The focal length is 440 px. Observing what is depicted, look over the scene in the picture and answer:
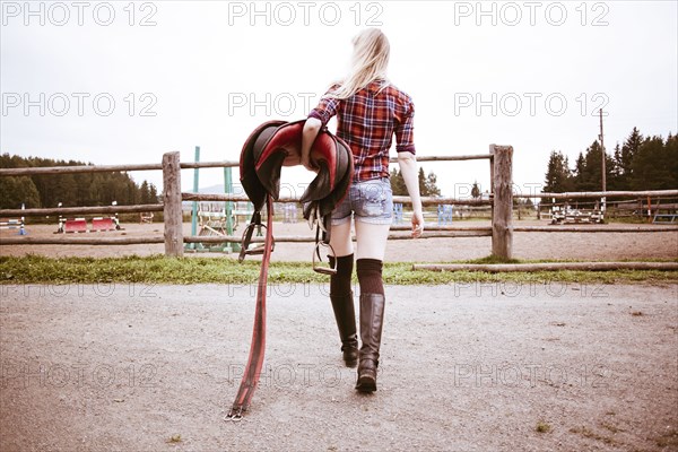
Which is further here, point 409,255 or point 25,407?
point 409,255

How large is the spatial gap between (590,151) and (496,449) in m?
77.4

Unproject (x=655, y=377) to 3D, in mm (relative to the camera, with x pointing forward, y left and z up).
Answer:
(2338, -1675, -803)

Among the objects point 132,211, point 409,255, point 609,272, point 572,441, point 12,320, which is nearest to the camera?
point 572,441

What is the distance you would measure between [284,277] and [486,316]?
8.15 feet

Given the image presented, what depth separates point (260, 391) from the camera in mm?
2201

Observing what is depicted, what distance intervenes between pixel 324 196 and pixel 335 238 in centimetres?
38

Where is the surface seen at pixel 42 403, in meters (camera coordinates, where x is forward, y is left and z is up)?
(2.03, 1.36, -0.82)

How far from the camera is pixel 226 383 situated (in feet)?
7.49

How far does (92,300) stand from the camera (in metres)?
4.16

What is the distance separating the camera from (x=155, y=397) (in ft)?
6.91

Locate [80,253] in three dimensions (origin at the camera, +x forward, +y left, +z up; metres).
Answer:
(9.42, 5.50, -0.59)

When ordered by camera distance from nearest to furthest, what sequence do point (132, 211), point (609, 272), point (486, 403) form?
point (486, 403)
point (609, 272)
point (132, 211)

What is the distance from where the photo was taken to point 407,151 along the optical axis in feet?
7.75

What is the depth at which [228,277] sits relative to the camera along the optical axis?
17.2 feet

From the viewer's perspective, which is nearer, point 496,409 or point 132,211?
point 496,409

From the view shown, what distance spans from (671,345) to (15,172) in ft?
27.3

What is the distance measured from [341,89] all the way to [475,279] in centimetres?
369

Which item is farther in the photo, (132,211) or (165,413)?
(132,211)

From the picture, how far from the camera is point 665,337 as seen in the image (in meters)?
3.07

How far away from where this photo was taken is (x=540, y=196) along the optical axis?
7309 mm

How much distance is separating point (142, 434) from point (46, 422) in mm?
457

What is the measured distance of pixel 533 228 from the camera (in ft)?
23.1
